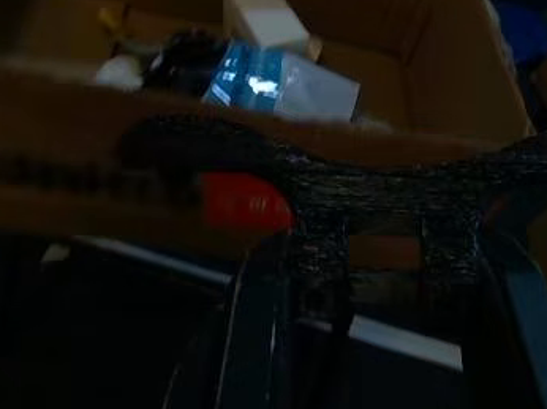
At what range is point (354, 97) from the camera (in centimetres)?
55.3

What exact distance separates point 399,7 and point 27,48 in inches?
13.65

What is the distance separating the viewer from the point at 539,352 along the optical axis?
73 millimetres

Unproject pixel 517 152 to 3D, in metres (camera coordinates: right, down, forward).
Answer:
(0.041, -0.009, 0.105)

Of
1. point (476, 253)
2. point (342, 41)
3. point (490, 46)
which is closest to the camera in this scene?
point (476, 253)

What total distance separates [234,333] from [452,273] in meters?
0.034

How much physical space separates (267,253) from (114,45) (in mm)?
533

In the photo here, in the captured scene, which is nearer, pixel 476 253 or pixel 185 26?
pixel 476 253

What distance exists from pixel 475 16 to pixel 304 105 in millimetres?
157

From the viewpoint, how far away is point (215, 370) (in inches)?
2.96

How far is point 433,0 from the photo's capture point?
0.595 meters

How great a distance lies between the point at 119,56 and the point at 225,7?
0.360 feet

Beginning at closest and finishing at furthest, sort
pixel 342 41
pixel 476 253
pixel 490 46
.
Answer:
pixel 476 253, pixel 490 46, pixel 342 41

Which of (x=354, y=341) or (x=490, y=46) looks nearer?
(x=490, y=46)

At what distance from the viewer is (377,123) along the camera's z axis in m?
0.605

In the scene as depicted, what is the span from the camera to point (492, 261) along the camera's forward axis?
0.296 feet

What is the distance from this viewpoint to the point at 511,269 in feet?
0.287

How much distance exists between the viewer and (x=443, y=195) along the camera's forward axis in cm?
10.1

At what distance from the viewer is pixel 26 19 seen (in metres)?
0.576

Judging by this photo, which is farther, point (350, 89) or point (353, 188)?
point (350, 89)

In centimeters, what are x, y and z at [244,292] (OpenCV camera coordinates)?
(-0.4, 1.2, 8.7)

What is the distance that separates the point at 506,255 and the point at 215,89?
0.422m

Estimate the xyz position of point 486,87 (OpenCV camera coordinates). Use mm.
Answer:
(157, -87, 461)
